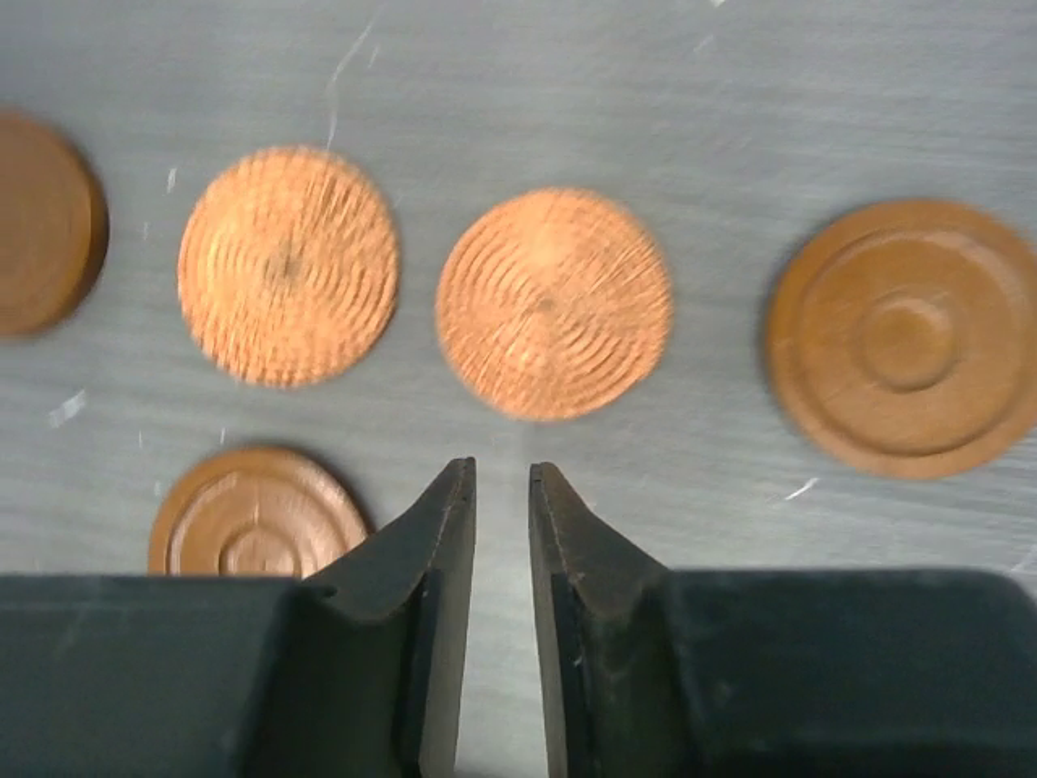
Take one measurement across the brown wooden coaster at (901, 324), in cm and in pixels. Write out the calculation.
Physical size ~ 10.8 cm
Edges: (901, 201), (901, 475)
Size in pixels = 475 - 201 = 274 px
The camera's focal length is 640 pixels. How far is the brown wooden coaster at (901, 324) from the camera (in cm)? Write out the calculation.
Depth = focal length * physical size / size in pixels = 640 * 10.8 / 274 = 25.2 cm
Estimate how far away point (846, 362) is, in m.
0.251
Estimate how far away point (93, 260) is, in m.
0.300
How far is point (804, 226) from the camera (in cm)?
26.1
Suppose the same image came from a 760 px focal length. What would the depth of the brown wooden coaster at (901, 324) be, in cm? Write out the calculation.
Depth = focal length * physical size / size in pixels = 760 * 10.8 / 274 = 30.0 cm
